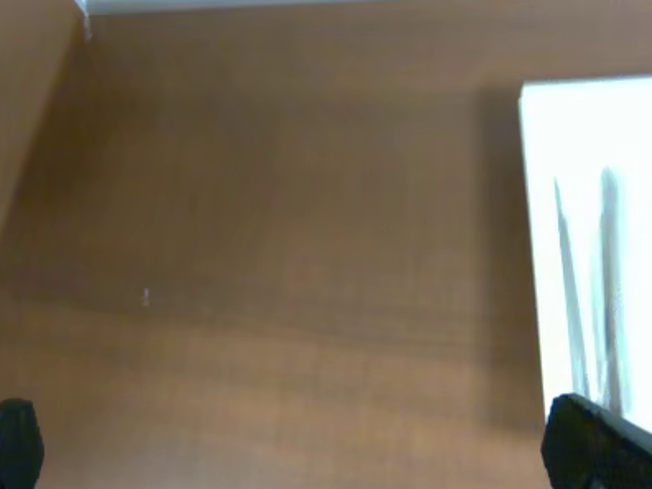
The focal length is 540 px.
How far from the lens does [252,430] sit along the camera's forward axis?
1.562 ft

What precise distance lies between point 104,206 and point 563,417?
58.5 cm

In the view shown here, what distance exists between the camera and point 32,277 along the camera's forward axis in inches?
22.75

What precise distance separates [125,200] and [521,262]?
41.9 centimetres

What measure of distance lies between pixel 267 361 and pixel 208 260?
0.124 meters

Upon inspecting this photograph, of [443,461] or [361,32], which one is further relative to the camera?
[361,32]

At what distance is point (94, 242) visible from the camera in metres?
0.579

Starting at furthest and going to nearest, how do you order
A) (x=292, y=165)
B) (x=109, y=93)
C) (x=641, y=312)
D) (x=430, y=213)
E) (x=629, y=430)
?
1. (x=109, y=93)
2. (x=292, y=165)
3. (x=430, y=213)
4. (x=641, y=312)
5. (x=629, y=430)

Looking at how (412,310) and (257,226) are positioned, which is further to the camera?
(257,226)

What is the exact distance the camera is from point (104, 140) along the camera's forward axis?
0.630 meters

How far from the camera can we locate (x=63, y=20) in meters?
0.690

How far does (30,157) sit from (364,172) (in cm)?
42.0

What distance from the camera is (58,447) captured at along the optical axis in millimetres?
501

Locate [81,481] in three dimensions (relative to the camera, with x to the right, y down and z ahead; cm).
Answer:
(-22.8, 22.1, 48.6)

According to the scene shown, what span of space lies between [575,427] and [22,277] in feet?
2.041

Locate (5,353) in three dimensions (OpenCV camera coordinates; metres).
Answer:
(-0.341, 0.116, 0.549)

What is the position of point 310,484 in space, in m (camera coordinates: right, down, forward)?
(-0.014, 0.202, 0.451)

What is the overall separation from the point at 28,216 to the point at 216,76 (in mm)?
278

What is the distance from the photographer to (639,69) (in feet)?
1.757

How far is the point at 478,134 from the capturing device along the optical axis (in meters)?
0.541

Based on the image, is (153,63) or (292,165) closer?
(292,165)

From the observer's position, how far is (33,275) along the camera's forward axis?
0.578 meters

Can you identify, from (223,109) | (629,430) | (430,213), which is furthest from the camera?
(223,109)
